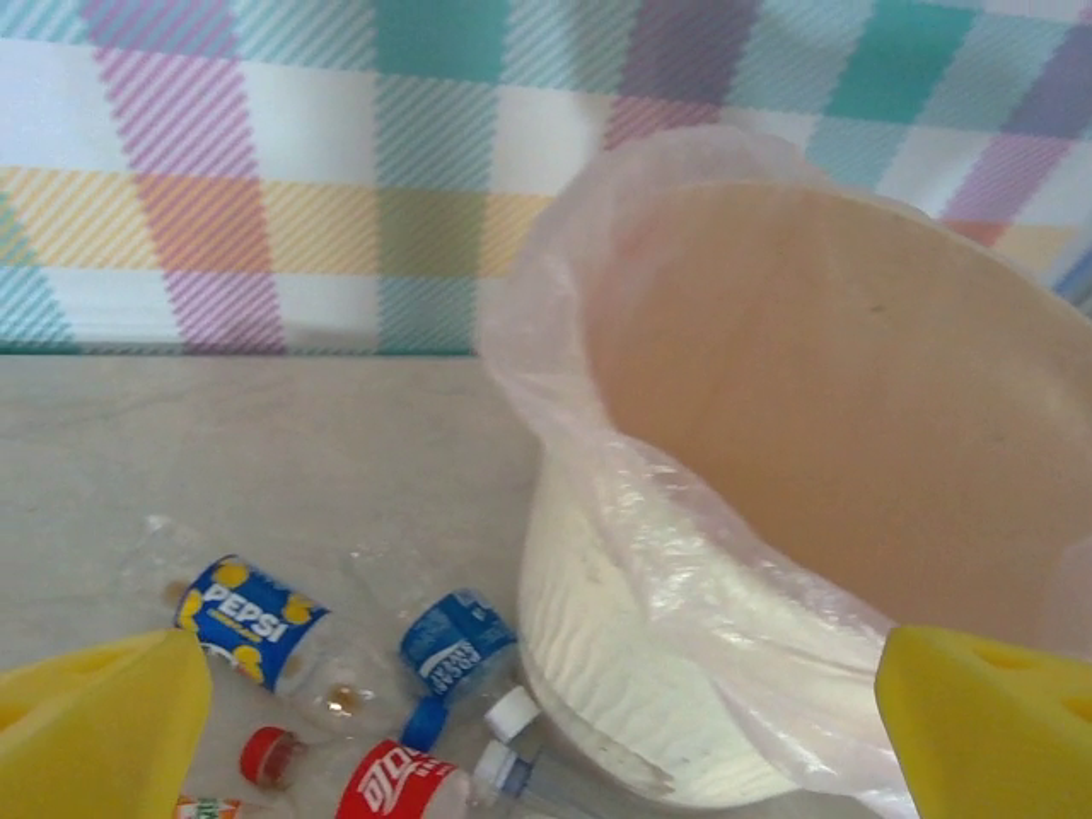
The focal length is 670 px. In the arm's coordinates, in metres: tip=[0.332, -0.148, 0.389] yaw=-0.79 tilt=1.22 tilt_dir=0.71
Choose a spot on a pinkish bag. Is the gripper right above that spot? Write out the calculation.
Pinkish bag: at (563, 326)
Spot straight below the gripper: below the picture
Offset right in the picture ≈ 0.021 m
Offset up in the picture ≈ 0.147 m
Picture right, in the arm's axes = (cos(yaw), sin(yaw)) = (cos(-0.79), sin(-0.79)) = (0.704, -0.710)
Picture up, in the arm's axes = (-sin(yaw), cos(yaw)) = (0.710, 0.704)
Move = offset right · picture right + offset up · picture up = 0.021 · (0.704, -0.710) + 0.147 · (0.710, 0.704) = (0.119, 0.089) m
Goal = tip + move = (0.332, -0.148) + (0.119, 0.089) = (0.451, -0.059) m
Distance to move = √(0.119² + 0.089²) = 0.149 m
Lined up (within 0.02 m)? 0.149 ≥ 0.02, so no
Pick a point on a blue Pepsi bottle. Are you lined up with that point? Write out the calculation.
Blue Pepsi bottle: at (258, 620)
Spot straight below the gripper: below the picture
Offset right in the picture ≈ -0.110 m
Offset up in the picture ≈ 0.144 m
Picture right, in the arm's axes = (cos(yaw), sin(yaw)) = (cos(-0.79), sin(-0.79)) = (0.704, -0.710)
Picture up, in the arm's axes = (-sin(yaw), cos(yaw)) = (0.710, 0.704)
Move = offset right · picture right + offset up · picture up = -0.110 · (0.704, -0.710) + 0.144 · (0.710, 0.704) = (0.025, 0.179) m
Goal = tip + move = (0.332, -0.148) + (0.025, 0.179) = (0.357, 0.031) m
Distance to move = √(0.025² + 0.179²) = 0.181 m
Lined up (within 0.02 m)? 0.181 ≥ 0.02, so no
